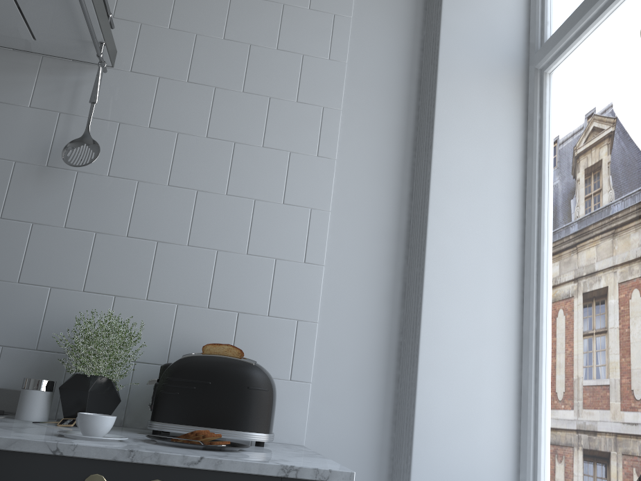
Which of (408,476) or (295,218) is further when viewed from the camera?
(295,218)

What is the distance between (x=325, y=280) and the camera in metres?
1.77

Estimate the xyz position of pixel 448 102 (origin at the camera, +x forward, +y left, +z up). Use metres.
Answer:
(1.89, -0.39, 0.42)

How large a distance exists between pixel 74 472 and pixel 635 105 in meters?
1.40

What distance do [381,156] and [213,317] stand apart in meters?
0.71

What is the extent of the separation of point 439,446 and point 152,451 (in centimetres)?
87

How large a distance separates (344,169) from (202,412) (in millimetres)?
838

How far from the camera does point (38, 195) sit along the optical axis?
5.57 feet

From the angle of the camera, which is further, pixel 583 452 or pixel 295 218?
pixel 295 218

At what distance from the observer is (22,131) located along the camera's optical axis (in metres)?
1.73

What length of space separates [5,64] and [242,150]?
0.72 meters

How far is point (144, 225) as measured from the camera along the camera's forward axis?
1724 mm

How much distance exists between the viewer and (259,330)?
5.59 ft

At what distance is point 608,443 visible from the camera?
135cm

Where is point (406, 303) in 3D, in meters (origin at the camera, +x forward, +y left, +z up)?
(1.78, -0.25, -0.18)

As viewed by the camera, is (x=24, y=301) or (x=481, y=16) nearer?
(x=24, y=301)

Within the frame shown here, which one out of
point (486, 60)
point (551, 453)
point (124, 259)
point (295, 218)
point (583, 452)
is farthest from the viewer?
point (486, 60)

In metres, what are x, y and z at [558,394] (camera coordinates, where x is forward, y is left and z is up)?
(1.58, -0.61, -0.40)

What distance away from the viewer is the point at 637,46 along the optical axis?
4.81 ft

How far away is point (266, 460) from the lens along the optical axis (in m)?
1.08

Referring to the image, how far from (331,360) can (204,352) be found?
389mm

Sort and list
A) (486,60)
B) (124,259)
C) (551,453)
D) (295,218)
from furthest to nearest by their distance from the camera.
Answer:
(486,60)
(295,218)
(124,259)
(551,453)

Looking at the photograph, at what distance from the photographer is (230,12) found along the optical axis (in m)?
1.94
